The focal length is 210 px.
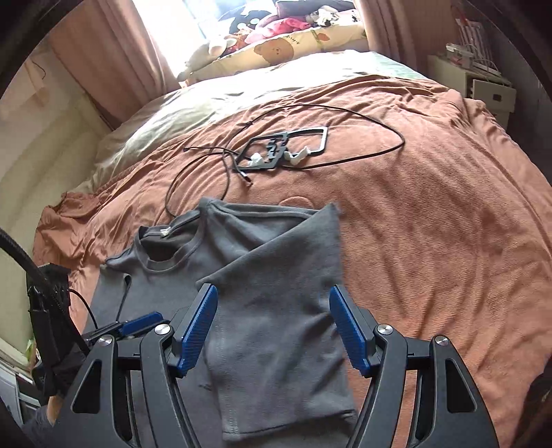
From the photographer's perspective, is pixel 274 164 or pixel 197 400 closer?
pixel 197 400

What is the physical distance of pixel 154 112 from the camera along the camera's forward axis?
0.91m

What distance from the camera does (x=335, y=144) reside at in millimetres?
312

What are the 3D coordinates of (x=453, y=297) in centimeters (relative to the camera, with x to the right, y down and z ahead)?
(16.9, 5.8, 14.5)

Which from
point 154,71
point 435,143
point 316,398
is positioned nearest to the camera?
point 316,398

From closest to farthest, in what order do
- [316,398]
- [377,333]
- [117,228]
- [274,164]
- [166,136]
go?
[377,333] < [316,398] < [274,164] < [117,228] < [166,136]

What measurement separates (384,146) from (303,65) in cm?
80.7

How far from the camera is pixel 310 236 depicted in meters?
0.24

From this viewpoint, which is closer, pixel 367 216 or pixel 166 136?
pixel 367 216

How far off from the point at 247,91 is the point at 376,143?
0.71m

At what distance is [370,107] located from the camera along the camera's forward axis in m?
0.35

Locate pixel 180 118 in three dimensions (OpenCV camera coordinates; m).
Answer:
(-0.356, -0.452, 0.696)

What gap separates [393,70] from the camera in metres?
0.49

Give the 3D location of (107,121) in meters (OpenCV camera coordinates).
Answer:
(-1.246, -0.858, 1.101)

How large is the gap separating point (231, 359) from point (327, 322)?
108 millimetres

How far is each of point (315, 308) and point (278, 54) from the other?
1.31 metres

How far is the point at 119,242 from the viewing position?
448 mm

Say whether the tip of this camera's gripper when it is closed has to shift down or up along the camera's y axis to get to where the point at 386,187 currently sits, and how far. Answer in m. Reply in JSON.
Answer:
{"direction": "up", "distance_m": 0.093}

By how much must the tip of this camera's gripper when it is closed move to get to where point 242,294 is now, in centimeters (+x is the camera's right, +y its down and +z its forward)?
(-3.7, 3.2, 11.4)

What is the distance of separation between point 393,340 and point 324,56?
1.17 metres

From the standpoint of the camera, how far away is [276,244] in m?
0.25

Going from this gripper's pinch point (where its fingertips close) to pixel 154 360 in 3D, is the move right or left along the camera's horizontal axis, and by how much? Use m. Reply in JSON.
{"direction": "left", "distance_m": 0.042}

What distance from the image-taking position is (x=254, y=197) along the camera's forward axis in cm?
31.3

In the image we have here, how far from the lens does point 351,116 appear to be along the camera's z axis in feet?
1.16

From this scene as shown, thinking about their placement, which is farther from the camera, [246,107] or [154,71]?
[154,71]

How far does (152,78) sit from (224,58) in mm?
460

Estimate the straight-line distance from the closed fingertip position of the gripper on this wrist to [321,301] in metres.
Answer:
0.09
